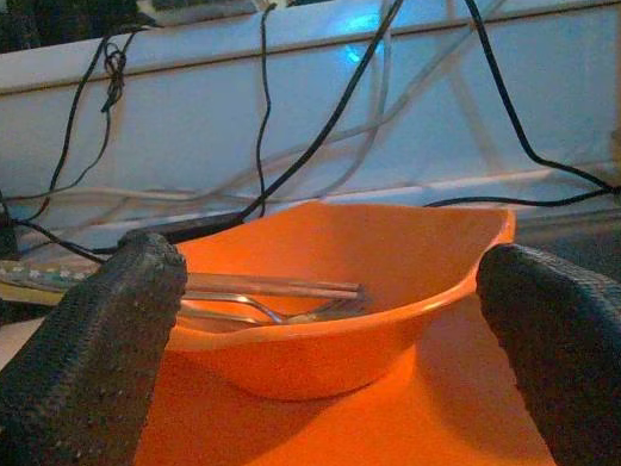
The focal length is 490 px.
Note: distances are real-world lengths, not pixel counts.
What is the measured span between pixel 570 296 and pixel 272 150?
1.542 feet

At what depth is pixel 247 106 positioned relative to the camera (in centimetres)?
51.5

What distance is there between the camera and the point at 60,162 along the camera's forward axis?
536 millimetres

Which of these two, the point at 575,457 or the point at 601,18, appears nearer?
the point at 575,457

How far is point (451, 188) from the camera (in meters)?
0.534

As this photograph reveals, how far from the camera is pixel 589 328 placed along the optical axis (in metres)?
0.071

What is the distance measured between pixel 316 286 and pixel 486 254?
200 mm

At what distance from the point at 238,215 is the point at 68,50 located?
0.249 metres

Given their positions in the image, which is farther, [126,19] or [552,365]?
[126,19]

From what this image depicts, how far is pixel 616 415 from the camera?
6.5cm

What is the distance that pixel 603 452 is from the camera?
68 millimetres

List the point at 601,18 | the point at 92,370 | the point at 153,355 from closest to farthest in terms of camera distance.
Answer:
1. the point at 92,370
2. the point at 153,355
3. the point at 601,18

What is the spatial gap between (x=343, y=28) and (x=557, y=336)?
1.510ft

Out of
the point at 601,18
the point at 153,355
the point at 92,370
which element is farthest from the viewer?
the point at 601,18

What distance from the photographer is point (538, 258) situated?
3.54 inches

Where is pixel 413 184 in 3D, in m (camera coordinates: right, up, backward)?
(0.114, 0.054, -0.543)

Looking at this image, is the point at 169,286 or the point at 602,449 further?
the point at 169,286

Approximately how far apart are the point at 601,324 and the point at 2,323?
16.96 inches

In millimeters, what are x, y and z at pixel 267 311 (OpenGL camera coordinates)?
(-26, -48, -294)

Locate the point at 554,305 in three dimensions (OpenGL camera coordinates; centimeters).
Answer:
(3.9, -1.2, -7.9)

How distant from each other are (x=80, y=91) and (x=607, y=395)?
0.556m

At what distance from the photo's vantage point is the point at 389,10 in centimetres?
44.6

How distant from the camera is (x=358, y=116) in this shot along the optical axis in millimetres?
521
